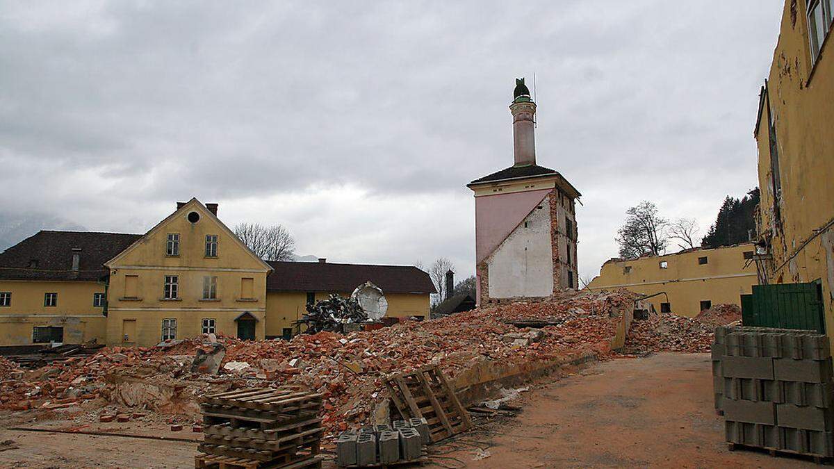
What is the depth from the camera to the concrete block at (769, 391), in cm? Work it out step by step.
Edge pixels: (758, 391), (784, 391)
True size across the line of sight ≈ 31.7 cm
Size in the image = 784 - 758 = 26 px
Focal length ≈ 610 px
Depth = focal length * true size / size in the image = 610 * 31.7 / 26 = 743.7 cm
